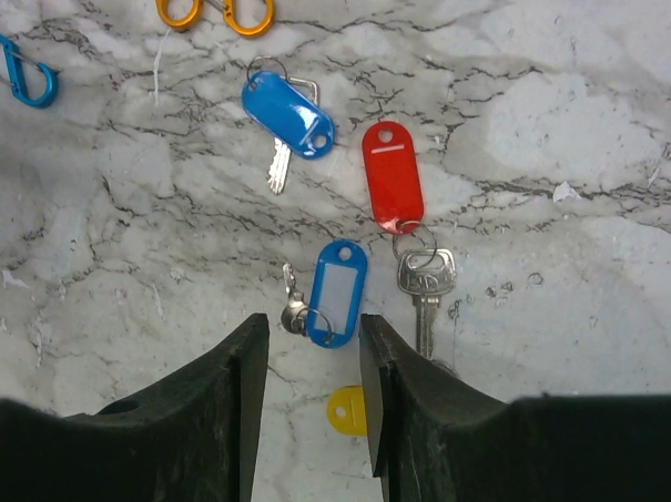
my fingertips and the blue-framed tag at (337, 292): how far apart? [cm] Roughly is fine. Return JSON.
=> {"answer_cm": 5}
